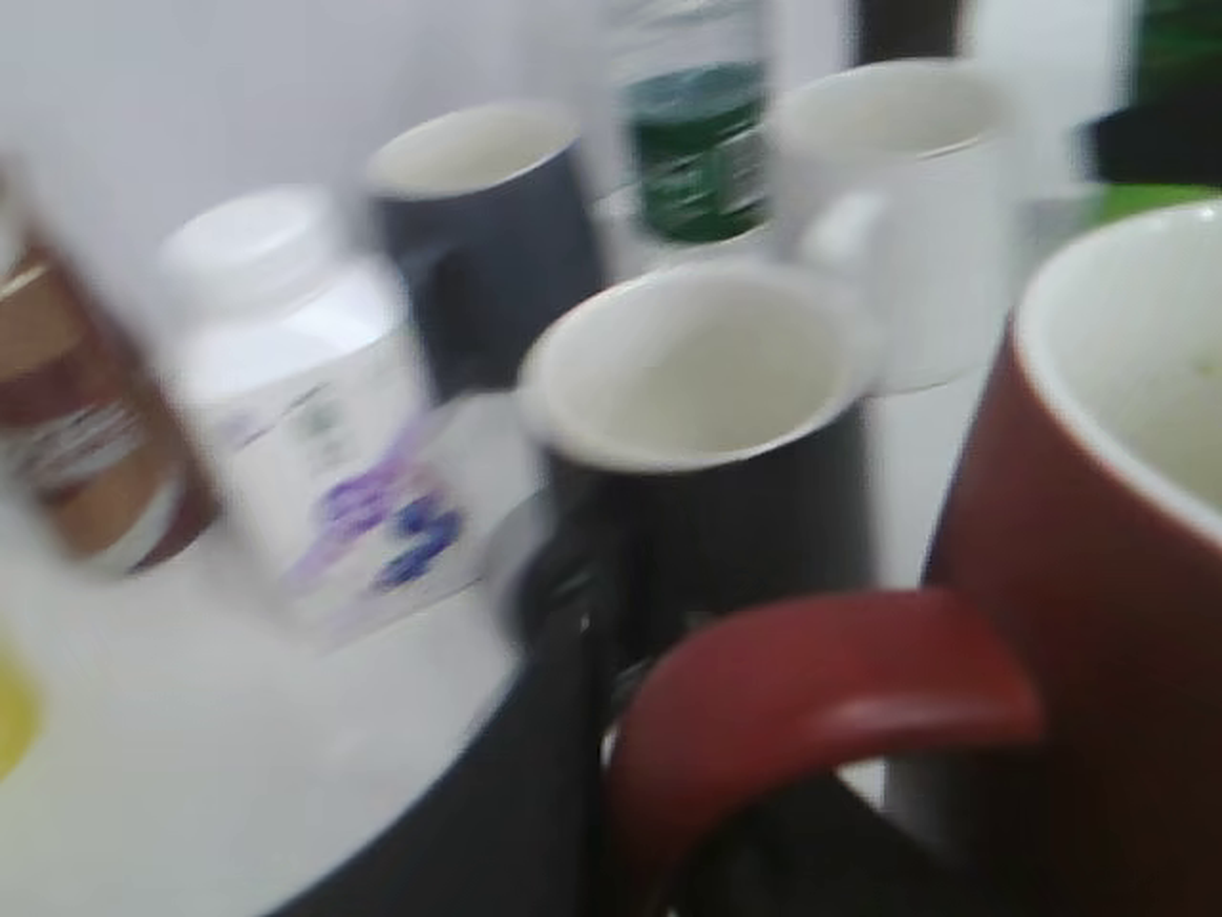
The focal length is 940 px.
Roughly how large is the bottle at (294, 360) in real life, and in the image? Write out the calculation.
Real span ≈ 12.6 cm
Opposite edges: (231, 203), (398, 615)
Span in pixels = √((398 − 231)² + (615 − 203)²) = 445 px
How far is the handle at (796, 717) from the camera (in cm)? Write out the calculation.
Real span ≈ 3.4 cm
Opposite edges: (609, 803), (989, 630)
Span in pixels = √((989 − 609)² + (803 − 630)²) = 418 px
Depth = focal length × real span / span in pixels = 940 × 3.4 / 418 = 7.6 cm
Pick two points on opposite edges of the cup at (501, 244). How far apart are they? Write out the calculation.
Real span ≈ 7.4 cm
Opposite edges: (400, 269), (588, 223)
Span in pixels = √((588 − 400)² + (269 − 223)²) = 194 px
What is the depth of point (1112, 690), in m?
0.06
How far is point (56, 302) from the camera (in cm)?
28.0
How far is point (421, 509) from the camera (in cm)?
27.0
